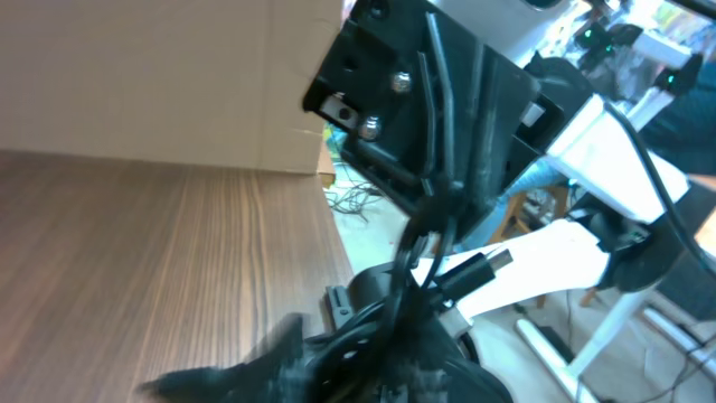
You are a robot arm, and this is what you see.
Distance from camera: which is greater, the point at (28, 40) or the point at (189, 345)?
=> Farther: the point at (28, 40)
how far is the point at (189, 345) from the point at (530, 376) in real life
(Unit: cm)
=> Approximately 151.1 cm.
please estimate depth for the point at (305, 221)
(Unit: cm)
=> Roughly 69.7 cm from the viewpoint.
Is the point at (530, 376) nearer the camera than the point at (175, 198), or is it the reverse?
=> The point at (175, 198), I think.
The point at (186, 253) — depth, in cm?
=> Depth: 55.2 cm.
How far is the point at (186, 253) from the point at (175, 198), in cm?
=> Just about 15.8 cm.
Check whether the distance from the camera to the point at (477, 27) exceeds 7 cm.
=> Yes.
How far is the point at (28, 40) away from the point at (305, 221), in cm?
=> 55.7 cm
